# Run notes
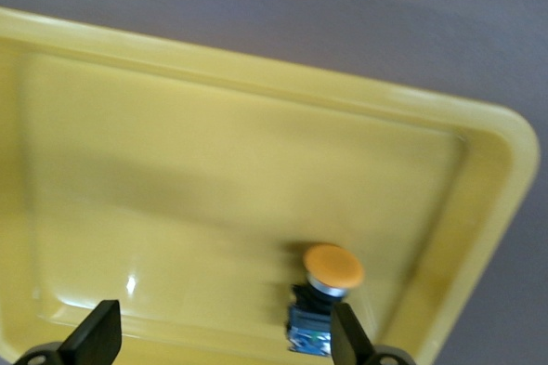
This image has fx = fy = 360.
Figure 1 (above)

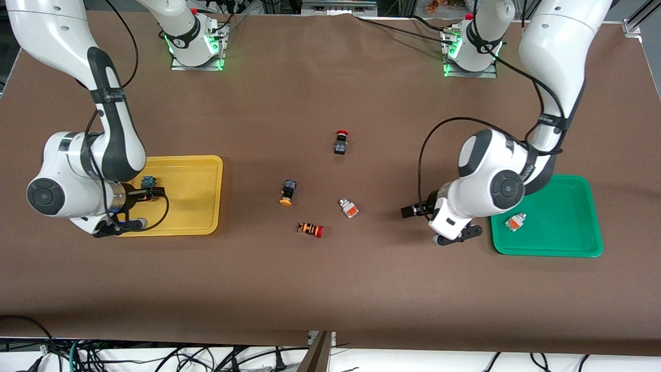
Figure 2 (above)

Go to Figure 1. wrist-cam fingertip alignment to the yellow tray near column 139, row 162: left by 64 millimetres and up by 63 millimetres
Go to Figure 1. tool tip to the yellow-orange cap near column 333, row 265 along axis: 75 millimetres
